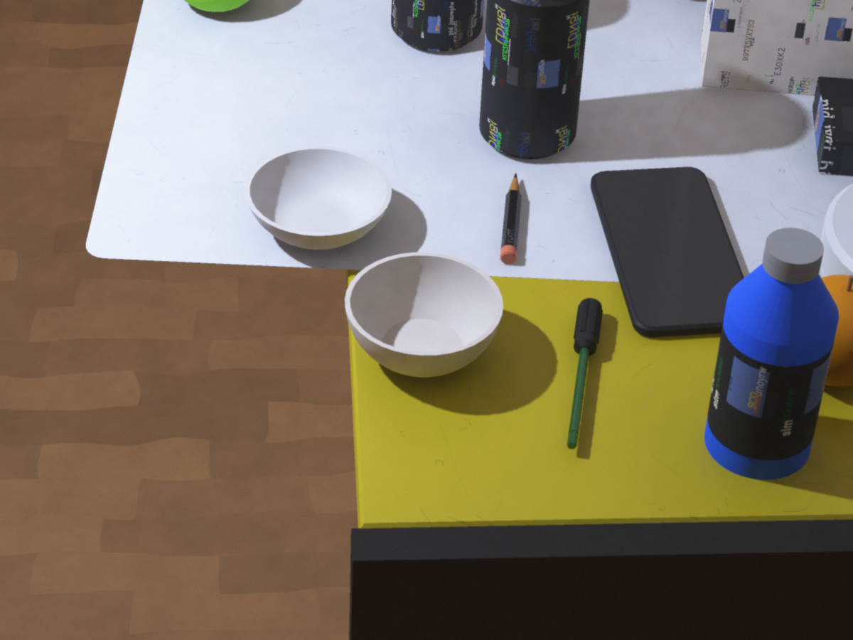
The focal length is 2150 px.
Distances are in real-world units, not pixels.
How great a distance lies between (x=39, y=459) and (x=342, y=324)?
1.356 feet

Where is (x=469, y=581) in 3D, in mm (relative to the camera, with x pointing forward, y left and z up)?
(986, -20, -120)

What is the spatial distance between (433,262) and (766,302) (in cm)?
22.7

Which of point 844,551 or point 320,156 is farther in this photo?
point 320,156

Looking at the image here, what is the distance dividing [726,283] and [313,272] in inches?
55.99

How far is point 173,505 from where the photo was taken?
7.764 ft

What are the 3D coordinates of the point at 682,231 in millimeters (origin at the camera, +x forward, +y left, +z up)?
(1329, -159, 55)

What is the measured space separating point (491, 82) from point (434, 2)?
11.3 centimetres

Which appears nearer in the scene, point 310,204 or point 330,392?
point 310,204

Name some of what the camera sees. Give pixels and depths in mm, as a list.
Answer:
- screwdriver [584, 349]: 1240 mm
- phone [667, 248]: 1316 mm

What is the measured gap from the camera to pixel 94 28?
3.072 m

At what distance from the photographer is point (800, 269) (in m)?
1.100

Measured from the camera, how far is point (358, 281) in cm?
123.9

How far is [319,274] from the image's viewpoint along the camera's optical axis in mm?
2676

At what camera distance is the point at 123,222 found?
132.9cm

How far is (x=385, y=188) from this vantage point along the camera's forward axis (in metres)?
1.320

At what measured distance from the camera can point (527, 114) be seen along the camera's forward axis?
136.3cm

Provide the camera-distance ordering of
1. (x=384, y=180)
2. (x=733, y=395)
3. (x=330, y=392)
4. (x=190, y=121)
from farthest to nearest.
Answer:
(x=330, y=392), (x=190, y=121), (x=384, y=180), (x=733, y=395)
